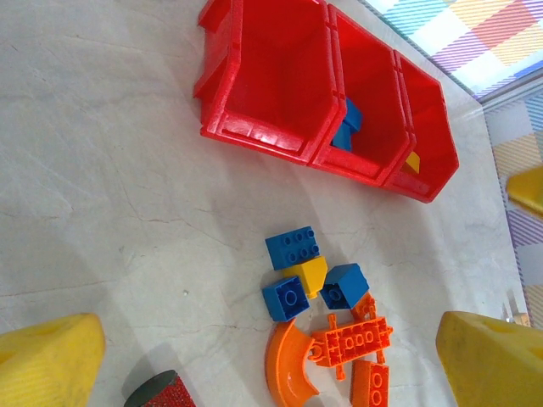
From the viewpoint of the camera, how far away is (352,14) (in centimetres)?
57.5

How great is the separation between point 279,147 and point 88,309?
0.210 meters

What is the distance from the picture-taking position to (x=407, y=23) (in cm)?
66.4

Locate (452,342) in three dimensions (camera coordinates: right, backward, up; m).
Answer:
(0.049, -0.087, -0.036)

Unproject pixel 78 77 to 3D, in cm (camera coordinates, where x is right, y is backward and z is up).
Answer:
(-15.0, -26.3, 10.1)

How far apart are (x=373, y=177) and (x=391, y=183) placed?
32mm

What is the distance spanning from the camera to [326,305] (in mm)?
352

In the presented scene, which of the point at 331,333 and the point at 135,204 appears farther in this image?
the point at 331,333

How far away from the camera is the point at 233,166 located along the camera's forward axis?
1.083 ft

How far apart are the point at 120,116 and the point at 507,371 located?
0.949ft

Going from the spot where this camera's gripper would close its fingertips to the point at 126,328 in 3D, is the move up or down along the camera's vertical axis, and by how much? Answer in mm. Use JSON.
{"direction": "down", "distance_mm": 53}

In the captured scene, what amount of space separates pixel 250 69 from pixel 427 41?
52.4 centimetres

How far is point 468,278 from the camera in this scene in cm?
55.6

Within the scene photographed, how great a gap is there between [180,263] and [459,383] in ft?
0.729

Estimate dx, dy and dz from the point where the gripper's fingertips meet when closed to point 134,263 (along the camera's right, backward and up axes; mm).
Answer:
(-101, -158, -9)

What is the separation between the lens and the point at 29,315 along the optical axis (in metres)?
0.206

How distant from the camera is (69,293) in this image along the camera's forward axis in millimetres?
221

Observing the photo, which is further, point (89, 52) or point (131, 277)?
point (89, 52)

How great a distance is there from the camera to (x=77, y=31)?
27.2 centimetres

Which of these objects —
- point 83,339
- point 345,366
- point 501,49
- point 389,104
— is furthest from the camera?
point 501,49

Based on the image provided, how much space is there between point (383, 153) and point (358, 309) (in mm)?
190

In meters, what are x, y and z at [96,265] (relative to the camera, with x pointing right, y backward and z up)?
(-0.121, -0.235, -0.043)

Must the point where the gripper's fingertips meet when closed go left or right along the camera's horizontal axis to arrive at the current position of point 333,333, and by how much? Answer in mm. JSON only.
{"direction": "right", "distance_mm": 63}

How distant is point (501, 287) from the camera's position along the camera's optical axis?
2.052 ft

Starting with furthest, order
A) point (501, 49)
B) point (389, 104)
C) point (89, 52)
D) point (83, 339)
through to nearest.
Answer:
point (501, 49) > point (389, 104) > point (89, 52) > point (83, 339)

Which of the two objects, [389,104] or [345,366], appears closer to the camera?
[345,366]

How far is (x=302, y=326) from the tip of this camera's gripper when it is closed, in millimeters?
252
